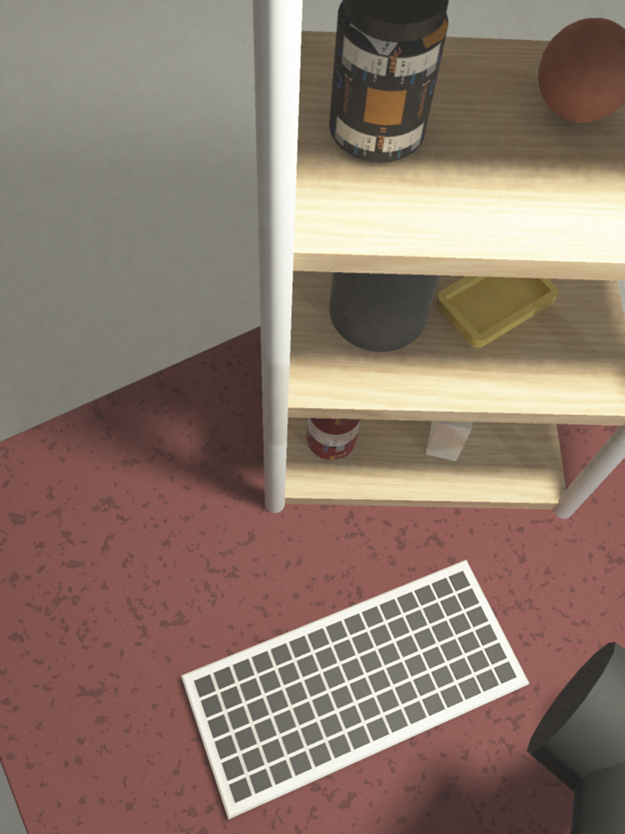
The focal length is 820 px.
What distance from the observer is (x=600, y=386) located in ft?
2.26

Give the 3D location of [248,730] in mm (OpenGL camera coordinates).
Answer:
(-58, -283, -740)

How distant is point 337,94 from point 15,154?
1.77 metres

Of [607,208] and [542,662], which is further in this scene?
[542,662]

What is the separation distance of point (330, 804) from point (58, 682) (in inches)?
10.82

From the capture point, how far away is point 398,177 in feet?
1.72

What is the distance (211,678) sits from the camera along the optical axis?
0.76 meters

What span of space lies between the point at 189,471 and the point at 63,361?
1.00 m

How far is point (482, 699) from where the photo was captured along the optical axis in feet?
2.51

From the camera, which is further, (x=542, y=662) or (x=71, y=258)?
(x=71, y=258)

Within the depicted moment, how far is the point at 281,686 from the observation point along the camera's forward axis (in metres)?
0.76

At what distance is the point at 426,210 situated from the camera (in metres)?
0.51

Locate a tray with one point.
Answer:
(493,305)

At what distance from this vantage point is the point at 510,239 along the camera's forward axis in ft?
1.65

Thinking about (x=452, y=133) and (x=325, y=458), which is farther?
(x=325, y=458)

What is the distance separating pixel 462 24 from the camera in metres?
2.33

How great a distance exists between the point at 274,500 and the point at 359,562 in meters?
0.11

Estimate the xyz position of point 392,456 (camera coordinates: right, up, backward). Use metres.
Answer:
(0.085, -0.042, -0.871)
